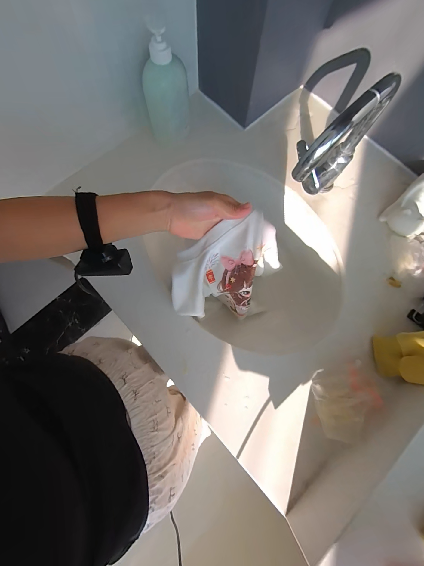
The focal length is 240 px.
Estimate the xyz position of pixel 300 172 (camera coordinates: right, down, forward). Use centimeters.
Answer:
(12.3, -15.4, 33.0)

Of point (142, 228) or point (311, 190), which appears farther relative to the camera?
point (311, 190)

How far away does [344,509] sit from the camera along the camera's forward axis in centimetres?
32.6

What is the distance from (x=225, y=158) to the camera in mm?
552

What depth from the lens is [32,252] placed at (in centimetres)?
27.2

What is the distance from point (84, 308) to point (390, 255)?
4.460 feet

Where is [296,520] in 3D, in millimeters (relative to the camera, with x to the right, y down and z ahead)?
(130, 367, 366)

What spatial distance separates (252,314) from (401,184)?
45.3 centimetres

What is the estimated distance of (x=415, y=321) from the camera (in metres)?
0.459

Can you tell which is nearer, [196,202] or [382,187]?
[196,202]

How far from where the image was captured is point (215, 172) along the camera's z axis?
1.836ft

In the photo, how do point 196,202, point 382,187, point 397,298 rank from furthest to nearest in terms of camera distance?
1. point 382,187
2. point 397,298
3. point 196,202

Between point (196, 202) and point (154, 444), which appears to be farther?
point (154, 444)

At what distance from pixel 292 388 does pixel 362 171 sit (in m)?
0.505

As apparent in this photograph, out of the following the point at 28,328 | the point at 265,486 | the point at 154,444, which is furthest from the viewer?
the point at 28,328

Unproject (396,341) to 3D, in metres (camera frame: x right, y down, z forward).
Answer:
(0.329, 0.105, 0.422)

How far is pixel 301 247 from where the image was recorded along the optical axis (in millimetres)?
627

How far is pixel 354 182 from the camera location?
0.543 m

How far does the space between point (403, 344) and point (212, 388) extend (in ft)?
1.129

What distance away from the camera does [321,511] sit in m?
0.347

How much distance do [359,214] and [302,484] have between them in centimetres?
54.1

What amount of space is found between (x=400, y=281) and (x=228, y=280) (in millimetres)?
370

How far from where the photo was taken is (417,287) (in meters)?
0.474
